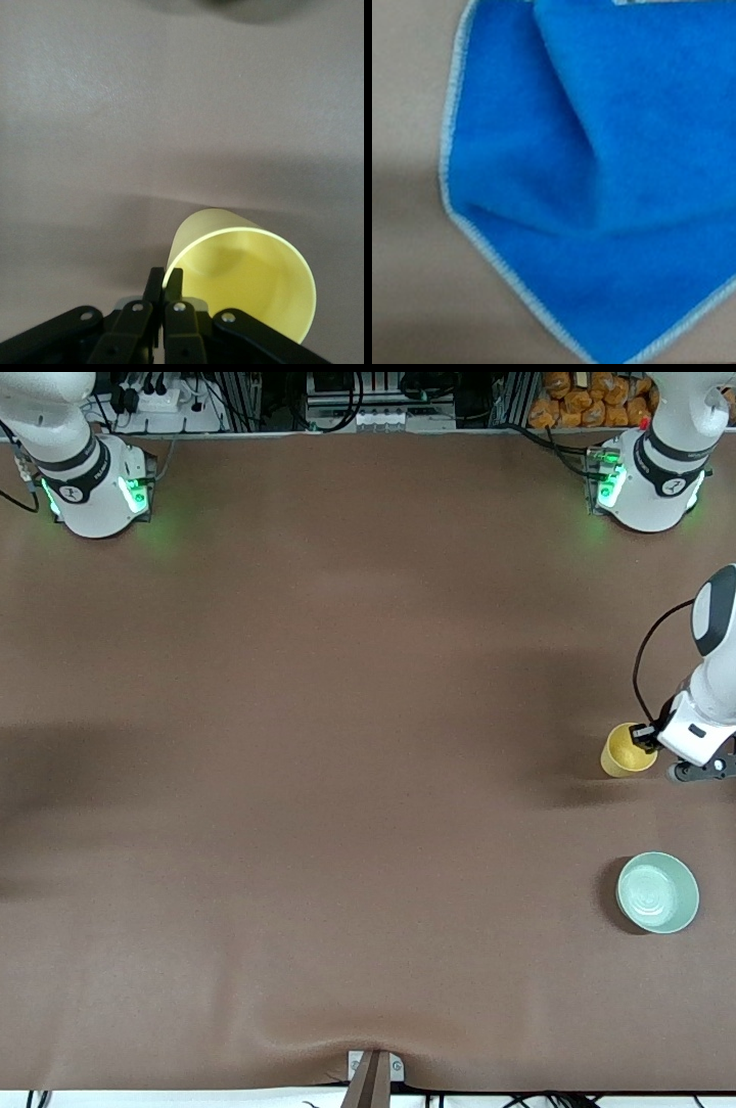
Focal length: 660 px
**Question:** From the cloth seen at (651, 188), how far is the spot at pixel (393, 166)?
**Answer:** About 12.5 cm, straight-line.

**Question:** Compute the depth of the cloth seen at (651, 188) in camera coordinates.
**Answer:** Roughly 29.4 cm from the viewpoint.

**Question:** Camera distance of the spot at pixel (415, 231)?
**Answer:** Somewhere near 32.3 cm.

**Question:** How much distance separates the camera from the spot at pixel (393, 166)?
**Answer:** 32.2 cm from the camera.

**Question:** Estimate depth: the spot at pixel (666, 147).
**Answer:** Roughly 29.5 cm.

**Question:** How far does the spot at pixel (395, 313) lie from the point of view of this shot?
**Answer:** That's 32.3 cm.

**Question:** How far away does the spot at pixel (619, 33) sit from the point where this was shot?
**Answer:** Its depth is about 28.9 cm.

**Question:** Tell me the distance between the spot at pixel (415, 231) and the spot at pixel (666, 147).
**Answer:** Straight line: 12.7 cm.

